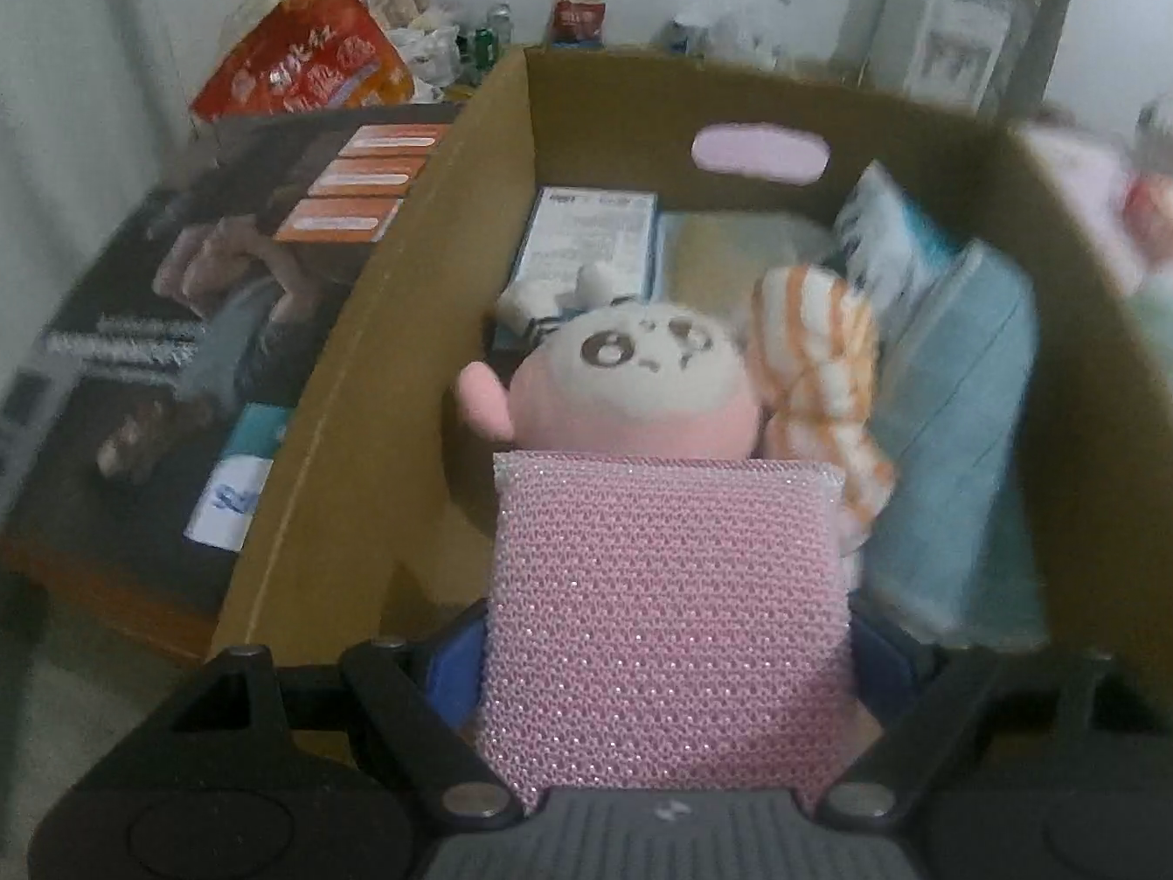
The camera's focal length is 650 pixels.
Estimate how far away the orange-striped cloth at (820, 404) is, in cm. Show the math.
Physical span ≈ 4.4 cm
Edges: (768, 411), (874, 398)
Span in the image = √((874 − 768)² + (411 − 398)²) = 107 px
Depth = focal length × physical span / span in the image = 650 × 4.4 / 107 = 26.7 cm
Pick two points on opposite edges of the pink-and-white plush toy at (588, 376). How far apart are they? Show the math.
Physical span ≈ 11.2 cm
Edges: (467, 371), (752, 383)
Span in the image = √((752 − 467)² + (383 − 371)²) = 285 px
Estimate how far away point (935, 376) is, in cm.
25.1
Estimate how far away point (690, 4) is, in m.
1.524
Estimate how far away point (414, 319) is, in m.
0.222
